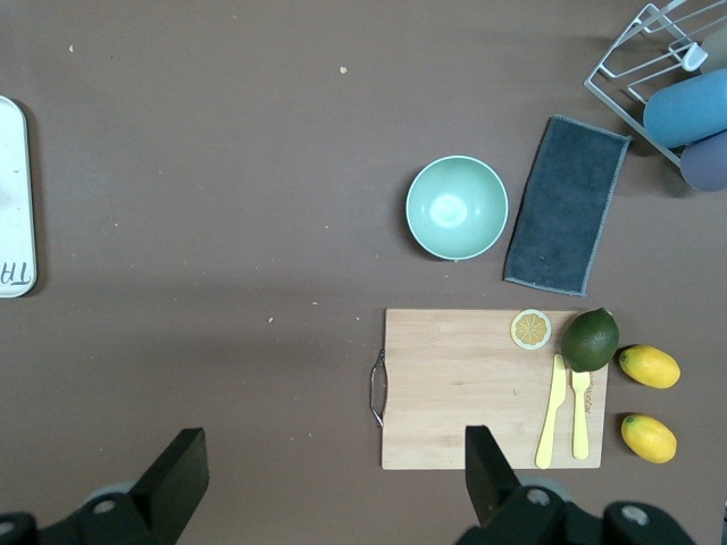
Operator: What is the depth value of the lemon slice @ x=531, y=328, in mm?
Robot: 625 mm
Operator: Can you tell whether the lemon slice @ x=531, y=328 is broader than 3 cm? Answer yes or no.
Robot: Yes
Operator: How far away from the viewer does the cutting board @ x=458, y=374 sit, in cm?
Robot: 62.8 cm
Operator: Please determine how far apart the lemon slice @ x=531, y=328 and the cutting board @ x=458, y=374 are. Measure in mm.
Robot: 122 mm
